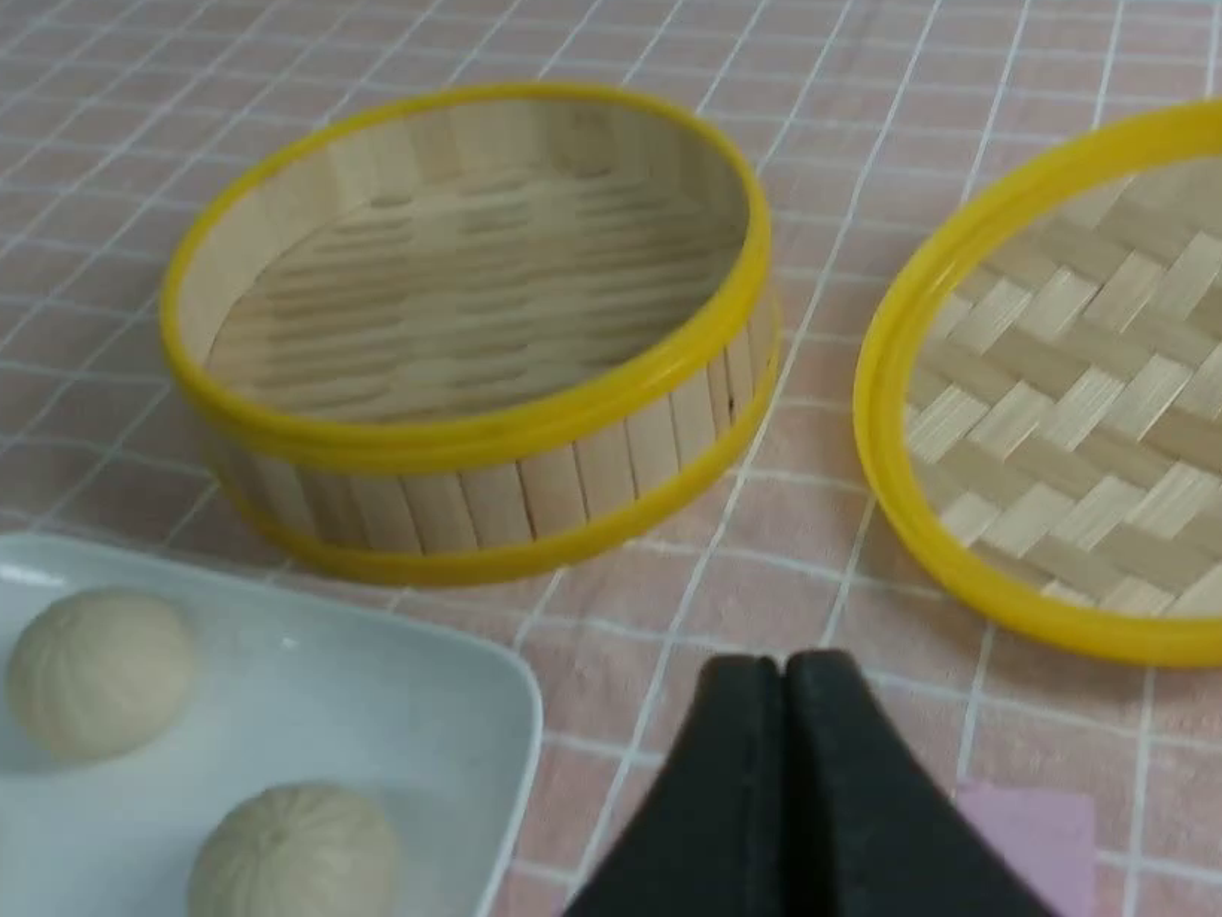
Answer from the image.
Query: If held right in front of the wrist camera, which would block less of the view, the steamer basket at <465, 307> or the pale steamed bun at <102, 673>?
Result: The pale steamed bun.
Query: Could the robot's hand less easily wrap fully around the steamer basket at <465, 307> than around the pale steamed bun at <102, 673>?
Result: Yes.
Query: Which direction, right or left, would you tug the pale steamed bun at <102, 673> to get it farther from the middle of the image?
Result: Left.
